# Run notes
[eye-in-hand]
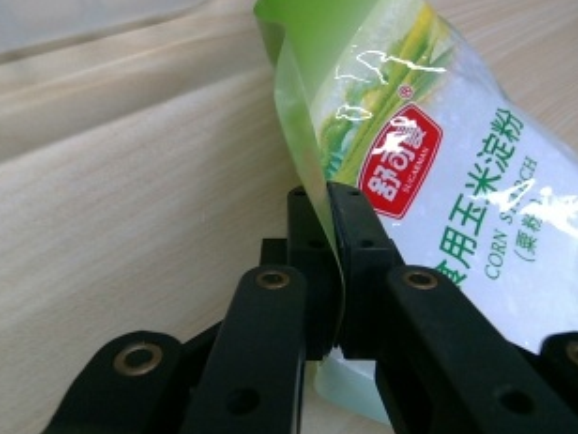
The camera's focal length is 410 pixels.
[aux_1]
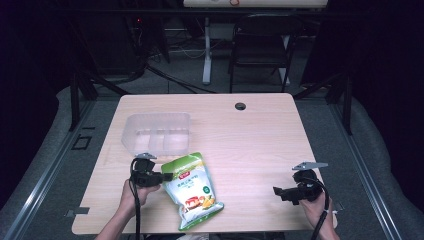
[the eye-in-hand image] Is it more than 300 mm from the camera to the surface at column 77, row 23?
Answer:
no
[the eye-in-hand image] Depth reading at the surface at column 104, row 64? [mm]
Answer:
143
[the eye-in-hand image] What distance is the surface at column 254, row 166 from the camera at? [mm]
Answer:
150
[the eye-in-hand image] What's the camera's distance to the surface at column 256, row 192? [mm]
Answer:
147
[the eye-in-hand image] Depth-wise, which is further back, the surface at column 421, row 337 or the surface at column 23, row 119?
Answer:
surface at column 23, row 119
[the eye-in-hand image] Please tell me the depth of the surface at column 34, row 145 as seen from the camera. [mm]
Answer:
126
